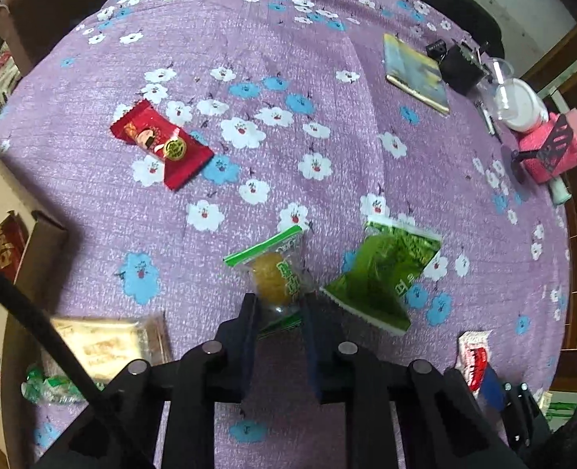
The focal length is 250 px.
Looking through the camera, the green foil snack bag @ x=384, y=277 is about 4 inches away.
The actual distance between the point at x=272, y=94 and the red wrapped candy @ x=162, y=147 is close to 3 inches.
Along the camera's viewing axis, the red wrapped candy @ x=162, y=147 is 5 inches out.
In camera coordinates, the pale rectangular biscuit pack @ x=108, y=346 has a depth of 4 inches.
The pale rectangular biscuit pack @ x=108, y=346 lies at a distance from the green foil snack bag @ x=384, y=277 of about 6 inches.
The estimated depth of the purple flowered cloth @ x=320, y=200 from the camera is 6 inches.
